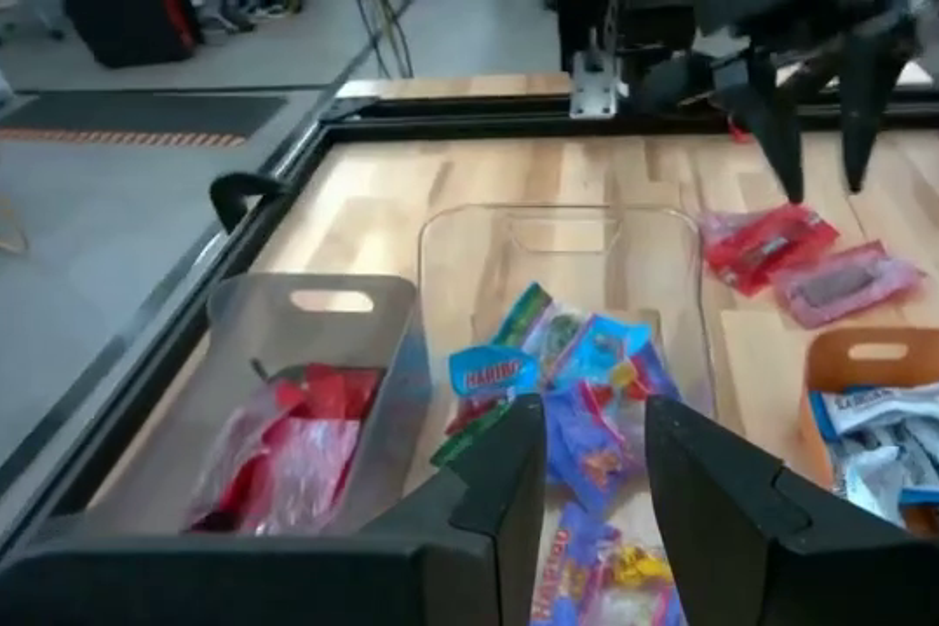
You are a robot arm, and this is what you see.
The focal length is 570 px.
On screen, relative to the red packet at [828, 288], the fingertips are lower.
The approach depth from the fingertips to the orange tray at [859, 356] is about 215 mm.
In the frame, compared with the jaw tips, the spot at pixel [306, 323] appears higher.
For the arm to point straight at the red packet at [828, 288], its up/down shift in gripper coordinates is 70 mm down.
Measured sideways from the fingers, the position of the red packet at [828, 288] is 206 mm right.
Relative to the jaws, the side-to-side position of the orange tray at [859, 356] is 179 mm right.
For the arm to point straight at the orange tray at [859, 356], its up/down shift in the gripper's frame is 82 mm down.
